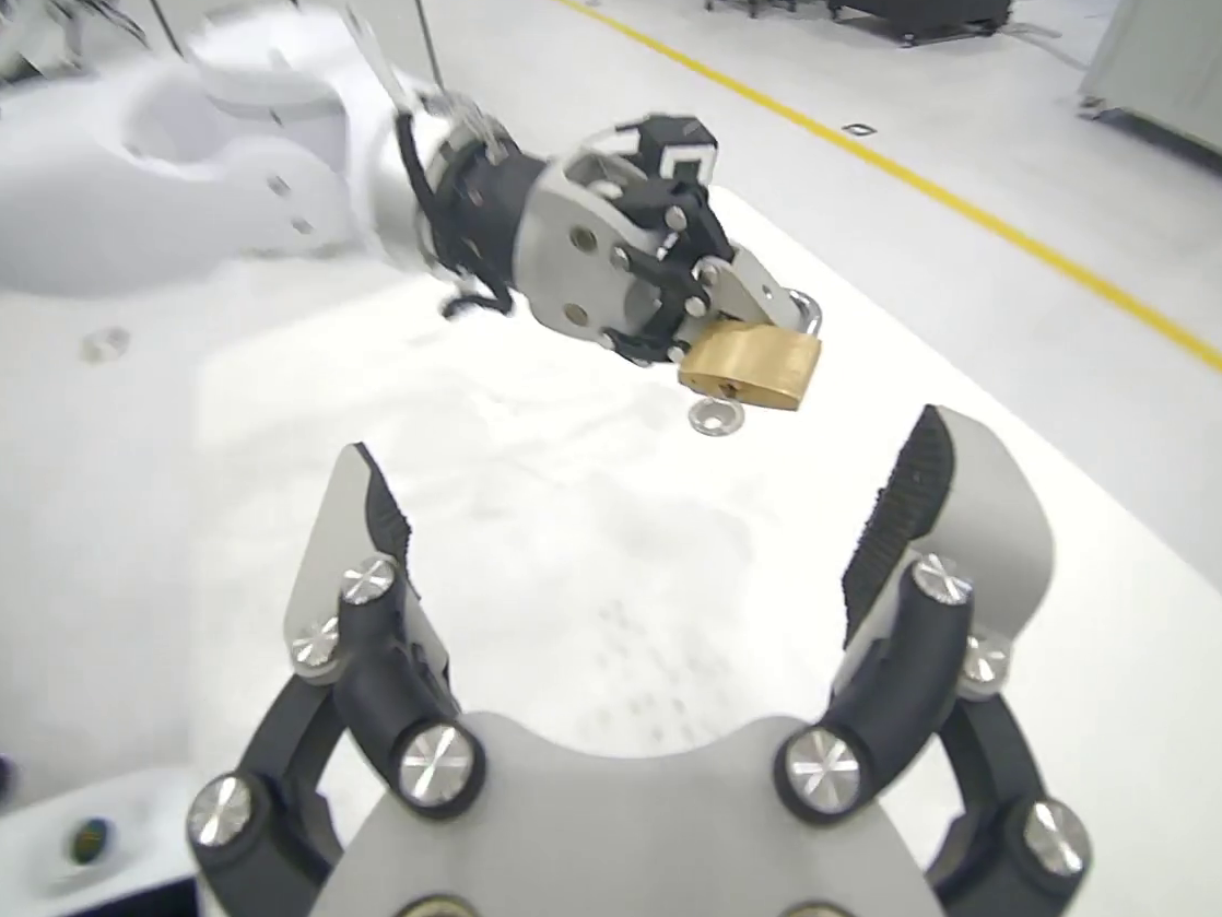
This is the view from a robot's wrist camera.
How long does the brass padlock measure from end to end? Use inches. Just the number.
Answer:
1.8
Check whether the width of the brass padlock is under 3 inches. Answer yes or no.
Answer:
yes
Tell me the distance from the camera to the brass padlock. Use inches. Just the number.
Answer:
7.3
